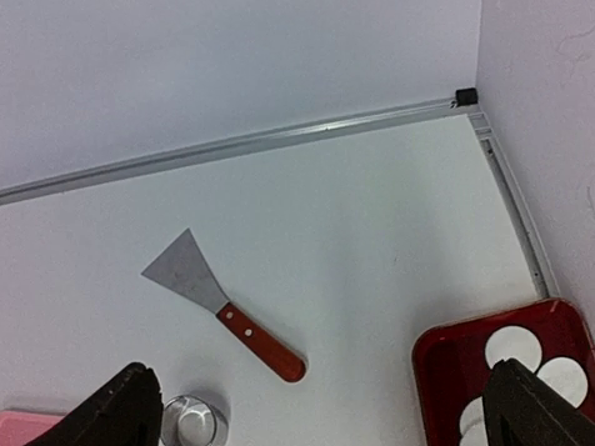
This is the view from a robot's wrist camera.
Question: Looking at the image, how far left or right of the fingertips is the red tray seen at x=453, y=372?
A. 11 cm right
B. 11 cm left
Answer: A

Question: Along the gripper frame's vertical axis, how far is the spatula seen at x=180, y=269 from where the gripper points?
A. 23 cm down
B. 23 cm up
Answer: A

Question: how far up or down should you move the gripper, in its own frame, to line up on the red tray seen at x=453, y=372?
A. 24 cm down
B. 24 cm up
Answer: A

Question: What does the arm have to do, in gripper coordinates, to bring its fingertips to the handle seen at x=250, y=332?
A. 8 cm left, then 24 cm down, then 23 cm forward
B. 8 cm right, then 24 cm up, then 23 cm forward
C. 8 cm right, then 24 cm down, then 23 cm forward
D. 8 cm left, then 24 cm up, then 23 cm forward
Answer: A

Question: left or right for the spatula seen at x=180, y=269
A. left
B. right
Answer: A

